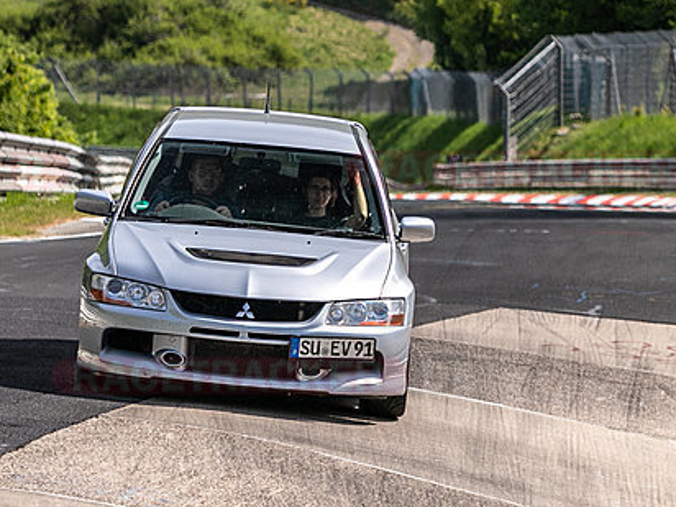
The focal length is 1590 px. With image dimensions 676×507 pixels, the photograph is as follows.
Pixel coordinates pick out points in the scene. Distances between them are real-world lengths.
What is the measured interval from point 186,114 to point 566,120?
41.2 metres

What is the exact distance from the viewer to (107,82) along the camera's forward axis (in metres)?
69.1

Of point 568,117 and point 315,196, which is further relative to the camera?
point 568,117

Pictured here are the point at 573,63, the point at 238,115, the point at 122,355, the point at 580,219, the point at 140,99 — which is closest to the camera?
the point at 122,355

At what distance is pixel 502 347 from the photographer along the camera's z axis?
37.8 ft

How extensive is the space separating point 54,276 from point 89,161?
17.1m

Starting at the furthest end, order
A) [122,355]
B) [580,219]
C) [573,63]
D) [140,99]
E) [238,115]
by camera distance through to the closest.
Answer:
[140,99], [573,63], [580,219], [238,115], [122,355]

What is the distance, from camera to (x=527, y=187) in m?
45.1

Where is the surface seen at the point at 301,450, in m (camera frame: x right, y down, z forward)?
(-0.18, 0.94, 7.58)

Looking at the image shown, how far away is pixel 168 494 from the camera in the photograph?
21.6 ft

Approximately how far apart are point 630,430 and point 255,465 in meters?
2.75

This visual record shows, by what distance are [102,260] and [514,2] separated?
226 feet

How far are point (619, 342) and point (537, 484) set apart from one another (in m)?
4.53

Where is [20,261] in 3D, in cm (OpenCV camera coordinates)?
(-325, 9, 1610)

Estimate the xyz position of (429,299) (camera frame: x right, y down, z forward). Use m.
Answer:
(0.80, 0.40, 14.05)

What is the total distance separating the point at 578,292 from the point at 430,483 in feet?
25.5

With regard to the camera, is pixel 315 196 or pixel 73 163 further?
pixel 73 163

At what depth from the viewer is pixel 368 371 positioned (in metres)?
8.33

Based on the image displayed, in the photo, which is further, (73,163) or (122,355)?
(73,163)

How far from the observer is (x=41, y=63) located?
72.5 m

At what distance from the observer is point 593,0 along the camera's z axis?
204ft

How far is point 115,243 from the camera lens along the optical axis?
8679 millimetres

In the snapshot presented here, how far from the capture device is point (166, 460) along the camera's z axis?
708cm
